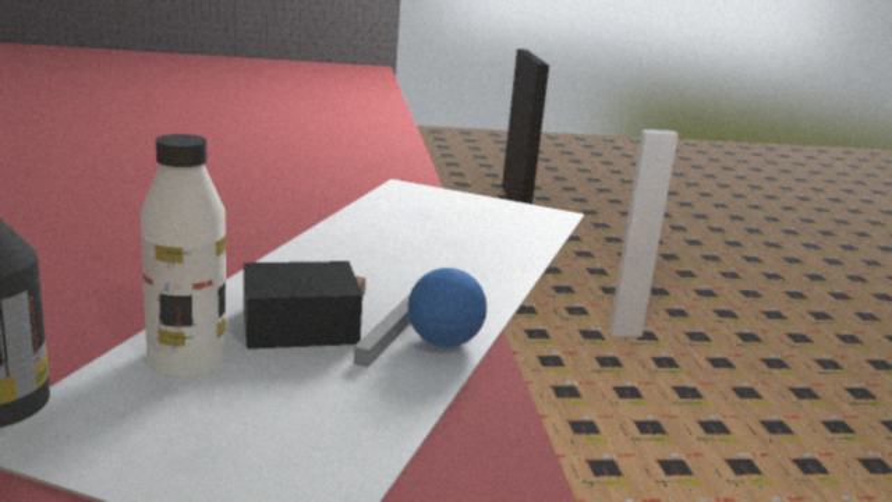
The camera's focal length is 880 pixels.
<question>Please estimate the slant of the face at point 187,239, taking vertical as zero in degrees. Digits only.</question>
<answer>0</answer>
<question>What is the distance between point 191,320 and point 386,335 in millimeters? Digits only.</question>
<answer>136</answer>
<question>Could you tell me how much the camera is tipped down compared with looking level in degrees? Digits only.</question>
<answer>21</answer>
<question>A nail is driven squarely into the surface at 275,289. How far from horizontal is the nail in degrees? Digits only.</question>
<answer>90</answer>
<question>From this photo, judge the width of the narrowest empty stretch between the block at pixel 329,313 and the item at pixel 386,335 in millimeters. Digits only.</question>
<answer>8</answer>
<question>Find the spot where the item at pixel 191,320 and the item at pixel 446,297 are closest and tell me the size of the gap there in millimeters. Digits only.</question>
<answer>125</answer>
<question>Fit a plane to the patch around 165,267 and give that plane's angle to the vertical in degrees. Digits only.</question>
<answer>0</answer>
